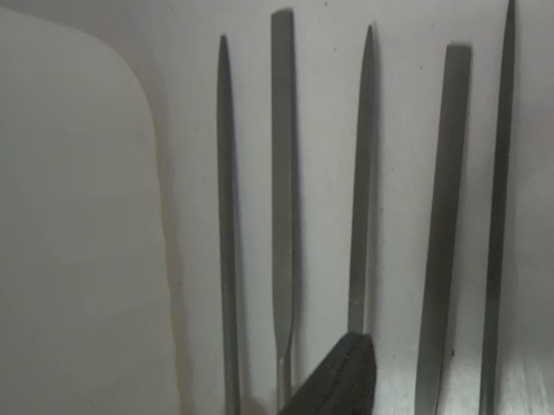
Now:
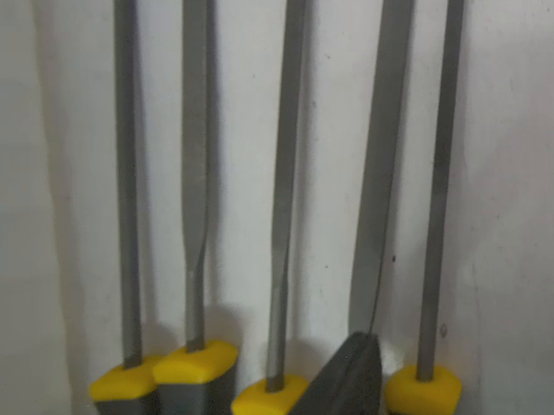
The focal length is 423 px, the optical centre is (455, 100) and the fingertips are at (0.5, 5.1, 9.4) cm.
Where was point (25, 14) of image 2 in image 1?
[147, 133]
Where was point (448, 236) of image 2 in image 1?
[501, 334]
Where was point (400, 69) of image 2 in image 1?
[455, 182]
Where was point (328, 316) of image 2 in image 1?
[397, 401]
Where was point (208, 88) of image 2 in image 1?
[293, 196]
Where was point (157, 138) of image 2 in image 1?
[251, 235]
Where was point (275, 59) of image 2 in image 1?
[347, 171]
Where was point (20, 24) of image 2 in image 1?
[144, 144]
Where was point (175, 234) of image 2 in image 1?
[267, 319]
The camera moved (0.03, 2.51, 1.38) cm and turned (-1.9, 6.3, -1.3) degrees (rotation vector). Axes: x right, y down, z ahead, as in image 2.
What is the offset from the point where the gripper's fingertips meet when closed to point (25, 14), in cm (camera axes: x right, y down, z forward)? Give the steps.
In image 1: (147, 133)
Lens distortion: small
Corrected for the turn = (147, 133) rotated by (1.9, -6.3, 1.3) degrees = (69, 113)
Disparity in y = 113 - 14 = 99 px
Pixels from centre = 113 - 100 = 13 px
Depth = (focal length * move down - pixels from centre * move ahead) / disparity = (423 * 2.51 - 13 * 1.38) / 99 = (1061.73 - 17.94) / 99 = 1043.79 / 99 = 10.5 cm
Right of the camera ≈ -10.8 cm
Down from the camera ≈ -2.0 cm
From the fingertips = (right, down, depth) - fingertips = (-10.8, -2.0, 10.5) - (0.5, 5.1, 9.4) = (-11.3, -7.1, 1.1) cm
Between the fingers? no
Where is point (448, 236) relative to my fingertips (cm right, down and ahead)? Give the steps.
In image 1: (501, 334)
Lens distortion: small, but non-square pixels can throw off triangulation
Depth ≈ 10.4 cm
Right of the camera ≈ -0.2 cm
Down from the camera ≈ 3.1 cm
From the fingertips = (right, down, depth) - fingertips = (-0.2, 3.1, 10.4) - (0.5, 5.1, 9.4) = (-0.7, -2.0, 1.0) cm
Between the fingers? no
